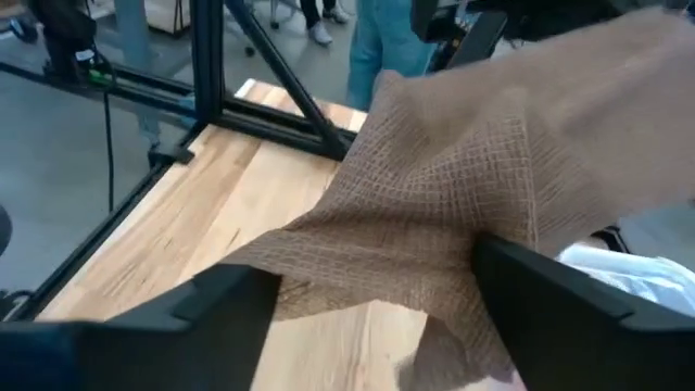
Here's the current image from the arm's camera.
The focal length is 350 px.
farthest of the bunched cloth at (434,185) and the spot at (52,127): the spot at (52,127)
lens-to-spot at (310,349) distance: 36.0 cm
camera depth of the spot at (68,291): 34.6 cm
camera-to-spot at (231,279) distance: 7.3 cm
